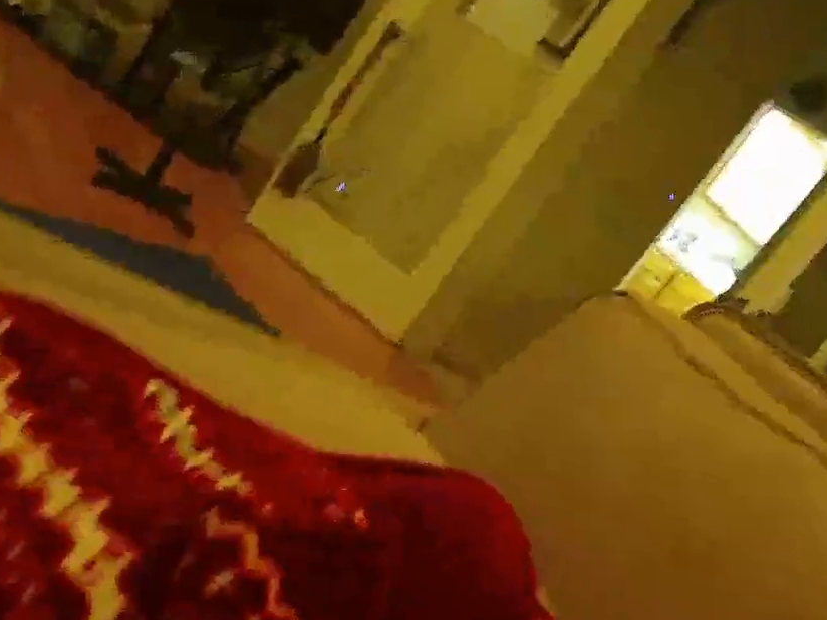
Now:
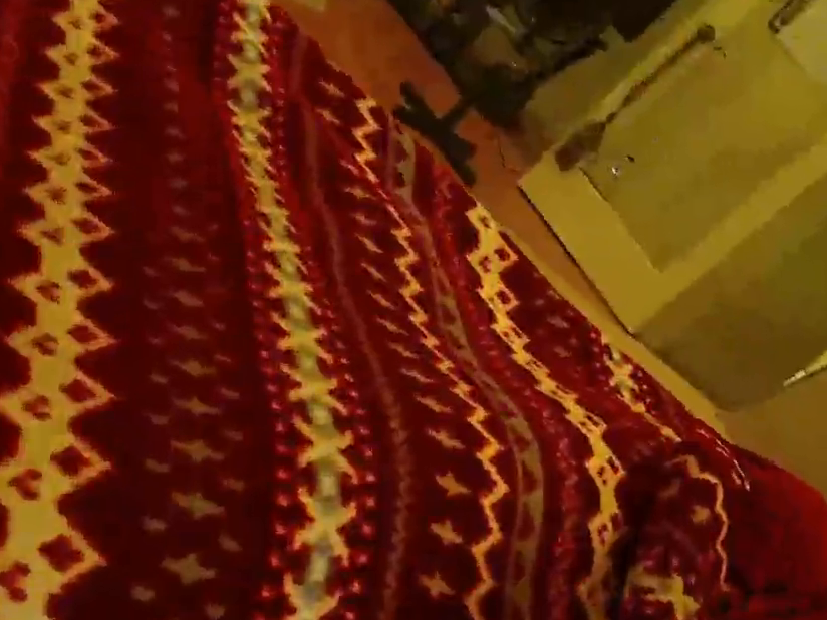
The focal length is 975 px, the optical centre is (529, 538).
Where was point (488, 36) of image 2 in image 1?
[181, 80]
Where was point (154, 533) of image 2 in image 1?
out of view
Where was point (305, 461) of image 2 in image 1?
out of view
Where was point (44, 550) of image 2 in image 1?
out of view
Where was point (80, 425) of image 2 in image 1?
out of view
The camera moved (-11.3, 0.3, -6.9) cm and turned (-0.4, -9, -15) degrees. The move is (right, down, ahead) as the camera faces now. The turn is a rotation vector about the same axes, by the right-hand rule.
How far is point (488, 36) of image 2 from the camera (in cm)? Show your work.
Match in image 1: (181, 80)
Lens distortion: too large to triangulate
Depth ≈ 415.7 cm
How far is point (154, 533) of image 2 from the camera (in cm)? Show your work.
Match in image 1: out of view, so can't triangulate
Depth ≈ 22.7 cm
